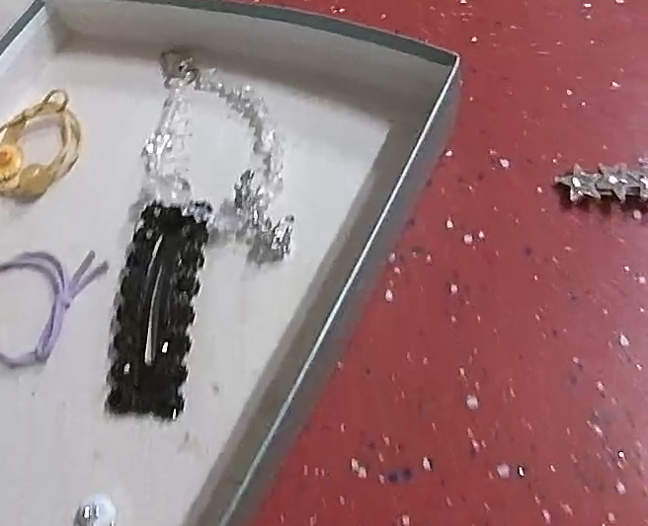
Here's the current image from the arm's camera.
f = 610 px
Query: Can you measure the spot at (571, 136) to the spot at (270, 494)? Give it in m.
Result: Straight line: 0.179 m.
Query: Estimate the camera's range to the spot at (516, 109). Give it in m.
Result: About 0.237 m.
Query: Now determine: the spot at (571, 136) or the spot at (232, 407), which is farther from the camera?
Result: Probably the spot at (571, 136).
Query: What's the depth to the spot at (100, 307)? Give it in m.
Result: I'd say 0.218 m.
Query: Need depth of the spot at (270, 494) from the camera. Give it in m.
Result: I'd estimate 0.181 m.
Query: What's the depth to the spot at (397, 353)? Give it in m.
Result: It's roughly 0.199 m from the lens.
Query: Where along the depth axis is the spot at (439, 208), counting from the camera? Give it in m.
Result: Roughly 0.221 m.
